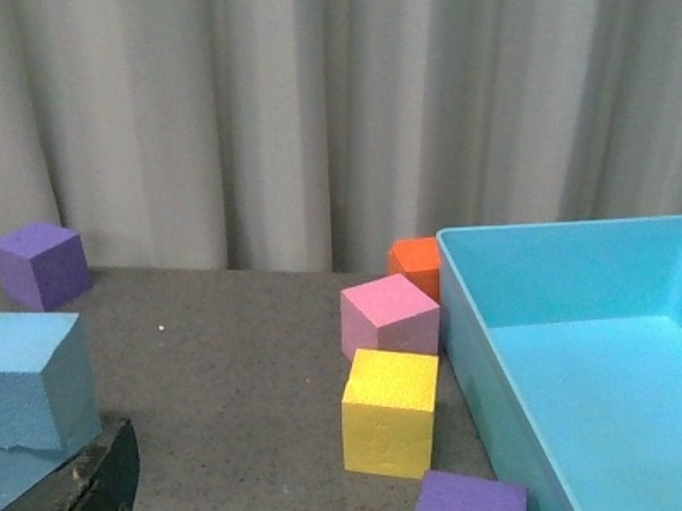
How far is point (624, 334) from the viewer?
61.1cm

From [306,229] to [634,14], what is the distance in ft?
1.233

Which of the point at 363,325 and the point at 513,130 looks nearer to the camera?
the point at 363,325

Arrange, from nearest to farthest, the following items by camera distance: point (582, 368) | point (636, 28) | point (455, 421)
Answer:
point (455, 421)
point (582, 368)
point (636, 28)

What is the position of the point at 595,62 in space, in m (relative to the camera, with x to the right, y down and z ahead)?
(0.230, -0.174, 0.618)

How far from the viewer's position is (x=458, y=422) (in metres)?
0.510

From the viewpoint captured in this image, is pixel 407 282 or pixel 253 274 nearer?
pixel 407 282

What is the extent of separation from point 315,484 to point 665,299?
380 millimetres

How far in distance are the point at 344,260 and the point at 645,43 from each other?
1.223 ft

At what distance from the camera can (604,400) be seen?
52.8 cm

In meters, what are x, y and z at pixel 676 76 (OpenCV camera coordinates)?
(0.316, -0.169, 0.643)

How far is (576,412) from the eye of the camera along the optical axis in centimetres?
51.6

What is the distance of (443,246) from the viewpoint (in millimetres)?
554

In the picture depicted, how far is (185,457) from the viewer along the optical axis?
0.481 metres

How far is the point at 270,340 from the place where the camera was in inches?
24.04

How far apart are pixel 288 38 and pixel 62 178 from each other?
0.287 meters

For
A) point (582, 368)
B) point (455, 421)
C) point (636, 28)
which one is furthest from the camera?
point (636, 28)

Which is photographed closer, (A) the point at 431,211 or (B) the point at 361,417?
(B) the point at 361,417

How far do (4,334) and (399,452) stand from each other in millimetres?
259

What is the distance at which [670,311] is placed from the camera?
0.626m

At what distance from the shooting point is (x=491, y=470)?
0.465 metres

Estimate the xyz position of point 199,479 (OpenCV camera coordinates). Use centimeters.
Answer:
(-9.8, 15.4, 46.2)

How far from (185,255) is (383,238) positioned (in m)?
0.213
